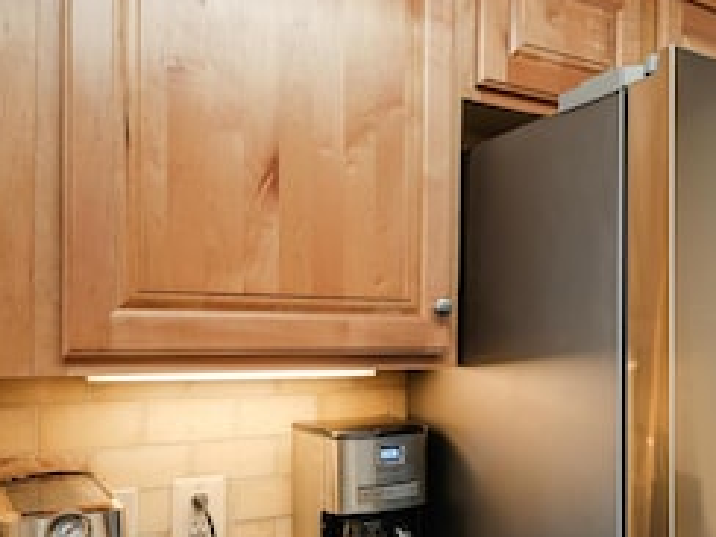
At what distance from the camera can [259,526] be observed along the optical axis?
1.52 meters

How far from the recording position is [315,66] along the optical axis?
47.8 inches

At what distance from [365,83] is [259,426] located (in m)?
0.70

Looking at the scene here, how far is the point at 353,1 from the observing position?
124 cm

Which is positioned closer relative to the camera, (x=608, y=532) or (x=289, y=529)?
(x=608, y=532)

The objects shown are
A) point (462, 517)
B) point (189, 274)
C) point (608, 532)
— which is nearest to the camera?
point (608, 532)

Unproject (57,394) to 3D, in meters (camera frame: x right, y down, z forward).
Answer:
(-0.49, 0.22, 1.41)

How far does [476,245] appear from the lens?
1.31 m

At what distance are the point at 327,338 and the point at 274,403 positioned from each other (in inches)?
16.0

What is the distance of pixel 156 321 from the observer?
43.5 inches

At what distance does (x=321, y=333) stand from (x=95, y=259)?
32 centimetres

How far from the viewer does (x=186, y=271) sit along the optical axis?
3.69 feet

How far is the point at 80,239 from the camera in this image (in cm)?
107

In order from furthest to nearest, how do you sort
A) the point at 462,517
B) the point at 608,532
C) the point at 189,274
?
1. the point at 462,517
2. the point at 189,274
3. the point at 608,532

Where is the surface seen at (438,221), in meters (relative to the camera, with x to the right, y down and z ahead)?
(0.14, -0.07, 1.28)

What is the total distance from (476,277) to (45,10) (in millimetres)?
708

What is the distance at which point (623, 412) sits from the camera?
96 cm

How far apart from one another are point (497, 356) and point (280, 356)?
35 cm

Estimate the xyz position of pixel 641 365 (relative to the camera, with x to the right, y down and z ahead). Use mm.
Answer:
(371, 126, 932)

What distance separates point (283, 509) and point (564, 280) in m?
0.79

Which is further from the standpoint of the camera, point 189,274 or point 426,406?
point 426,406

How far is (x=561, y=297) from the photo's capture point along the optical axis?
1.09 m
